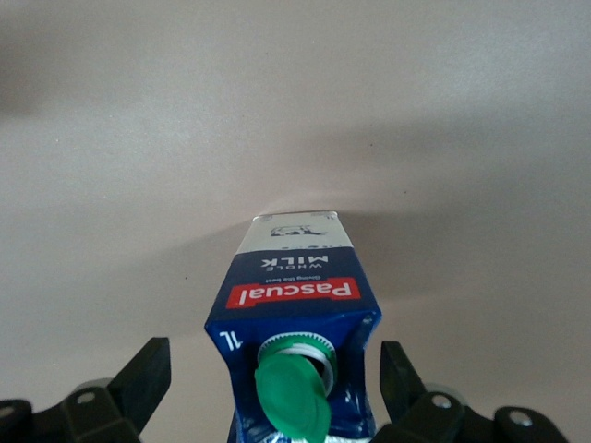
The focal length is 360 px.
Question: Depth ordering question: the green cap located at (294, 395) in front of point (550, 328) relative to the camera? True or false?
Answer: true

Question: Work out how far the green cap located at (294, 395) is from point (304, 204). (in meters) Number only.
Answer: 0.213

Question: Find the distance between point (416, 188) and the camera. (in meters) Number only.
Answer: 0.319

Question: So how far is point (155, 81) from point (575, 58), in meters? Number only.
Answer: 0.348

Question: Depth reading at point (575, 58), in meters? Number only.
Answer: 0.295

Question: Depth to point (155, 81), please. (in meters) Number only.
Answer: 0.294

